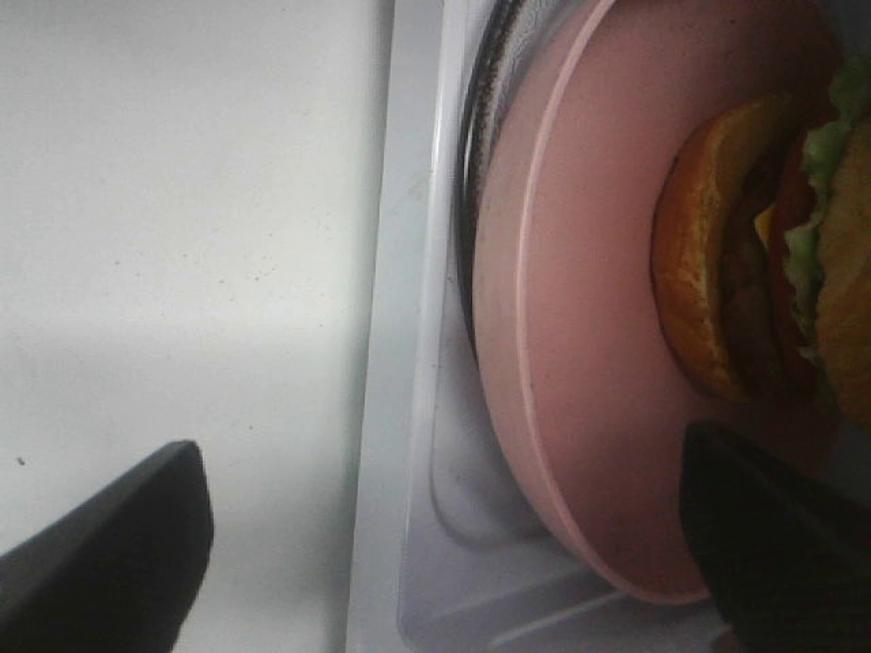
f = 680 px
**Question:** does the gripper need to shift left to line up with the round pink plate located at (585, 342)
**Answer:** no

**Question:** gripper to the burger located at (762, 260): go left or go right?
**Answer:** Right, judging by the image.

**Question:** Estimate depth: the round pink plate located at (585, 342). I need it in cm. A rough figure will do.
**Answer:** Around 22cm.

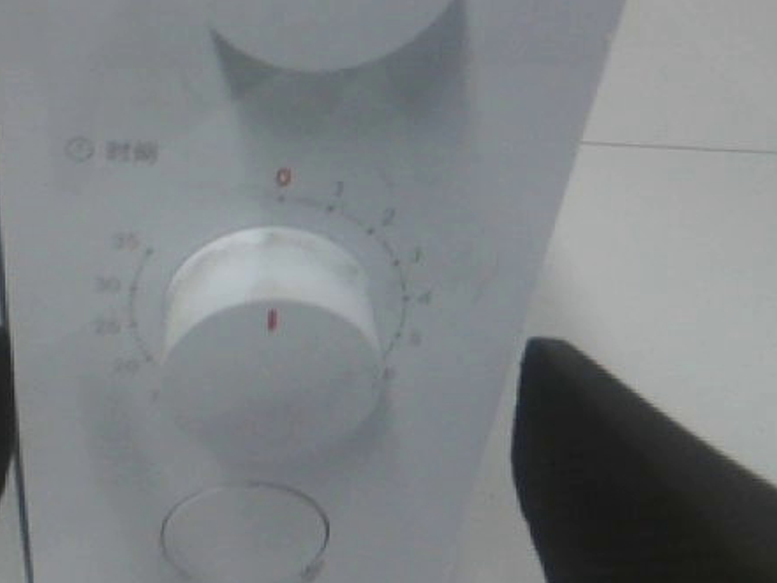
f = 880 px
**Question:** Estimate depth: the round button. I need it in cm. A rough figure will do.
**Answer:** Around 17cm.

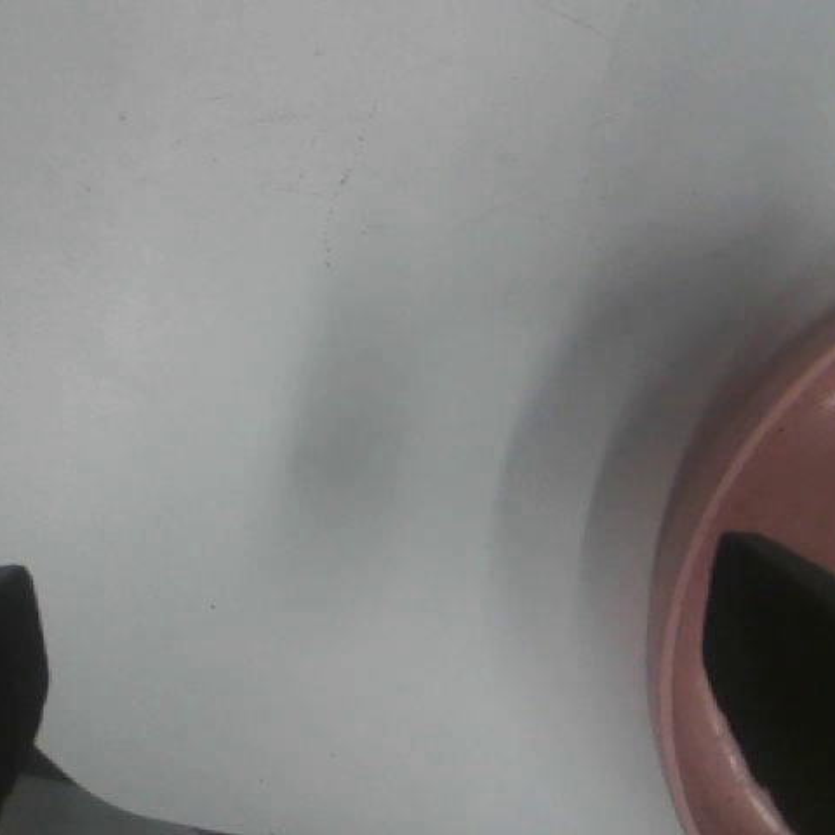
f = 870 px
**Question:** Estimate depth: the pink plate located at (774, 487). I need it in cm. A rough figure will do.
**Answer:** Around 24cm.

